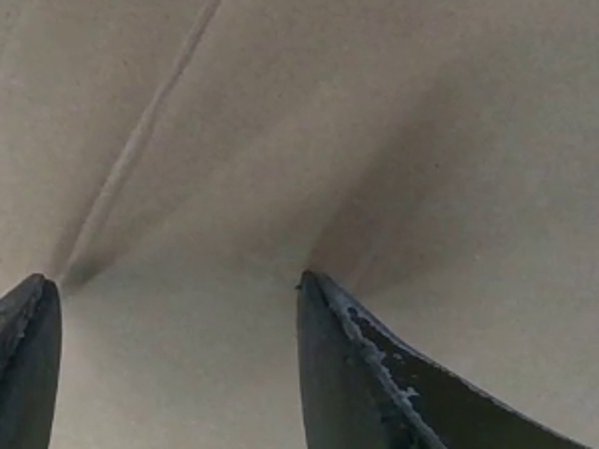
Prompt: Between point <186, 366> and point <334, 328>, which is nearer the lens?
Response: point <334, 328>

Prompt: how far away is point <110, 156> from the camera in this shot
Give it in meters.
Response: 0.137 m

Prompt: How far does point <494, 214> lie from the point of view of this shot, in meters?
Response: 0.142 m

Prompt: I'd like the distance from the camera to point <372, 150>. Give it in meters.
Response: 0.138 m

